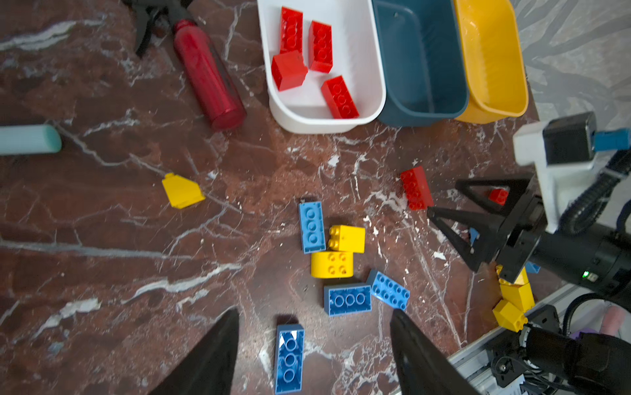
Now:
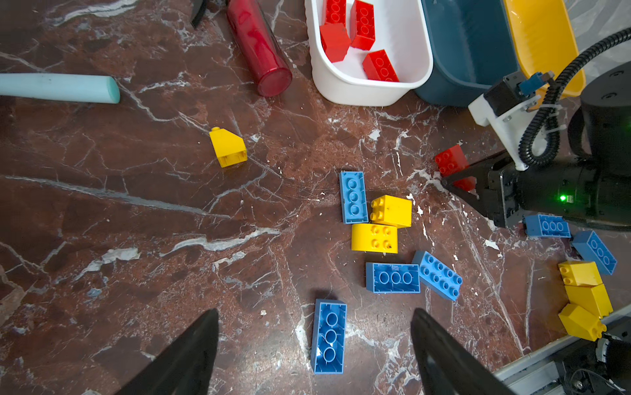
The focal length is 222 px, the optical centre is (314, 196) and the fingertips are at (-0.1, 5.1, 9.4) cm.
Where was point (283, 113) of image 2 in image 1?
[241, 145]
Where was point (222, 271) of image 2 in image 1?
[185, 310]
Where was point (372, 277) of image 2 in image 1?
[329, 301]
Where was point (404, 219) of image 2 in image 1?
[358, 246]
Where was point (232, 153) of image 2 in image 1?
[187, 200]
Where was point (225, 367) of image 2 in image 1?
out of view
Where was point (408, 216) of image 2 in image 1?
[362, 243]
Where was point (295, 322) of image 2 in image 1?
[259, 348]
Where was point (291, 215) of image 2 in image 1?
[252, 248]
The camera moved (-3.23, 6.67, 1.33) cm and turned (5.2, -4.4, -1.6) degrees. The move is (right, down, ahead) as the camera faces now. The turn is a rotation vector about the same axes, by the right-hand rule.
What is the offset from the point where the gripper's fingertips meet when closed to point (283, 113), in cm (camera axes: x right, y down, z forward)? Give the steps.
In image 1: (241, 145)
Lens distortion: small
Corrected for the turn = (241, 145) rotated by (-5.2, 4.4, 1.6) degrees = (262, 165)
Disparity in y = 165 − 113 = 52 px
Pixels from centre = 165 − 196 = -31 px
Depth = (focal length × move down − pixels from centre × move ahead) / disparity = (222 × 6.67 − (-31) × 1.33) / 52 = (1480.74 − (-41.23)) / 52 = 1521.97 / 52 = 29.3 cm
Right of the camera ≈ -4.1 cm
Down from the camera ≈ -10.3 cm
Offset = (right, down, depth) − fingertips = (-4.1, -10.3, 29.3) − (-0.1, 5.1, 9.4) = (-4.0, -15.4, 19.9) cm
Between the fingers? no
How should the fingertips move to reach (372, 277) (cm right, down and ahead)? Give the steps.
In image 1: (329, 301)
Lens distortion: small
Corrected for the turn = (329, 301) rotated by (-5.2, 4.4, 1.6) degrees = (344, 328)
Disparity in y = 328 − 277 = 51 px
Pixels from centre = 328 − 196 = 132 px
Depth = (focal length × move down − pixels from centre × move ahead) / disparity = (222 × 6.67 − 132 × 1.33) / 51 = (1480.74 − 175.56) / 51 = 1305.18 / 51 = 25.6 cm
Right of the camera ≈ 6.7 cm
Down from the camera ≈ 8.7 cm
Offset = (right, down, depth) − fingertips = (6.7, 8.7, 25.6) − (-0.1, 5.1, 9.4) = (6.8, 3.6, 16.2) cm
Between the fingers? no
